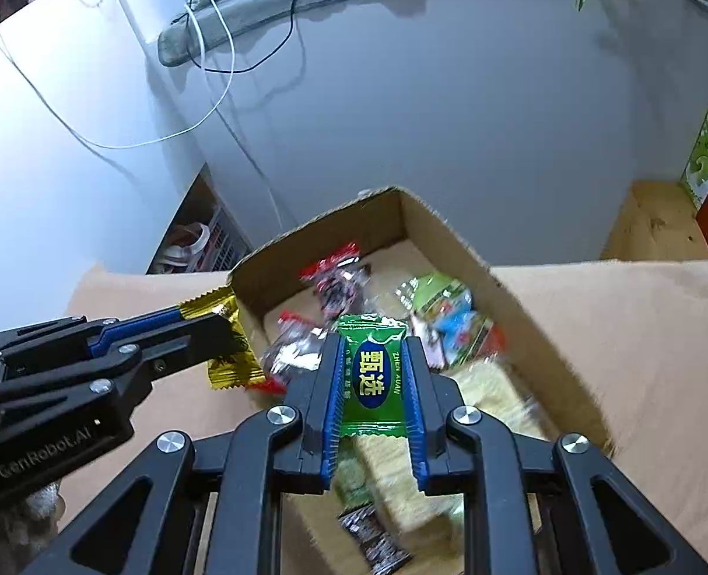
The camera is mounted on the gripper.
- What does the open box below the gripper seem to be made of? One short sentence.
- It seems to be made of brown cardboard.
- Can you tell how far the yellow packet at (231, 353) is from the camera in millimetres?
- 151 millimetres
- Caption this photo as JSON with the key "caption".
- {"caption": "A gripper holds a green wrapped snack above an open box of assorted packets"}
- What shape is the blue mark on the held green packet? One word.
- Oval
